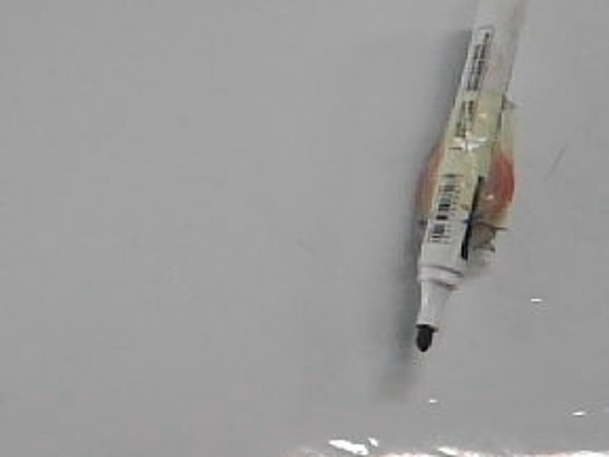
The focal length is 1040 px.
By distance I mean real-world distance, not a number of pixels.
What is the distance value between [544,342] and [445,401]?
0.04 m

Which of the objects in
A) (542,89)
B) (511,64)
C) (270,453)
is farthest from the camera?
(542,89)

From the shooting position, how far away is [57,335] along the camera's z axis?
0.33 metres

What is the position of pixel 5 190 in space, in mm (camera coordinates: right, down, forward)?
(-102, -13, 348)

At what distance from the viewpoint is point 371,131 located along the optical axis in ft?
1.20

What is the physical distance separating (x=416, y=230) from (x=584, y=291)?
0.06 metres

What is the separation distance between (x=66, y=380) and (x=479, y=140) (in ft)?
0.50

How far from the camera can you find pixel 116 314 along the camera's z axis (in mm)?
338

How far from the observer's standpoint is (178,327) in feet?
1.11

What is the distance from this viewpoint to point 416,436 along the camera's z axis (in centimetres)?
33.4

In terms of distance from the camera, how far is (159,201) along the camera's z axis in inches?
13.84

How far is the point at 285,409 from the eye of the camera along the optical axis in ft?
1.09

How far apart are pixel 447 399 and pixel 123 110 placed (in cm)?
14.7

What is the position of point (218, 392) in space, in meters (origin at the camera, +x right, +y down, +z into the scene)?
(-0.028, 0.053, 0.333)

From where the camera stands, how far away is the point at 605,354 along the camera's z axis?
34.8 centimetres

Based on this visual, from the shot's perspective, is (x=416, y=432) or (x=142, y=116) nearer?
(x=416, y=432)

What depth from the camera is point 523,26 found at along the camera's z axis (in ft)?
1.26

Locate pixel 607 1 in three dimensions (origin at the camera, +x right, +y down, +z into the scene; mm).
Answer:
(107, -81, 390)

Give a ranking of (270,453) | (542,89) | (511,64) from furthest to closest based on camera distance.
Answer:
1. (542,89)
2. (511,64)
3. (270,453)

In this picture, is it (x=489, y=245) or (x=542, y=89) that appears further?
(x=542, y=89)

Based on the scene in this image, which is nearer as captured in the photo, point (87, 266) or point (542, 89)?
point (87, 266)

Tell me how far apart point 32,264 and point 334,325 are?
0.10 metres

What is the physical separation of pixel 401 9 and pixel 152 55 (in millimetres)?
91
